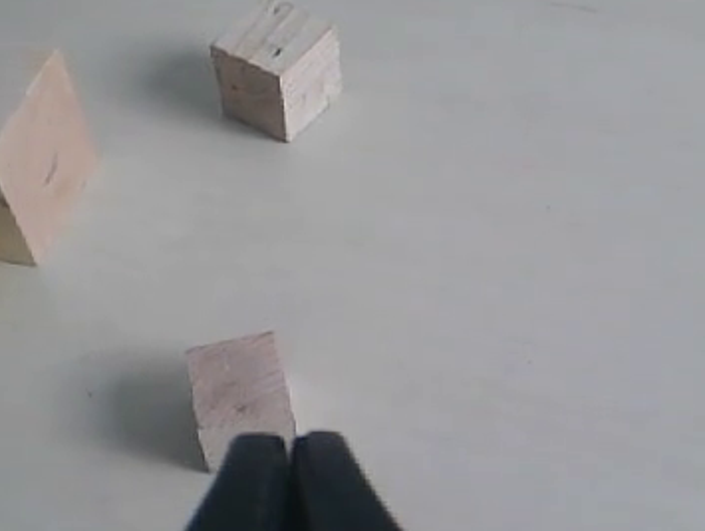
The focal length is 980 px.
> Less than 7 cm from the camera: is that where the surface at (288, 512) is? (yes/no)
no
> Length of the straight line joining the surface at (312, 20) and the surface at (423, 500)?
25.8 cm
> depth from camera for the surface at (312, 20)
51.8 cm
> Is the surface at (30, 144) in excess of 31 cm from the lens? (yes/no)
yes
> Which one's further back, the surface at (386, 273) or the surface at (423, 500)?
the surface at (386, 273)
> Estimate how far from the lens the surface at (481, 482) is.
40.6 cm
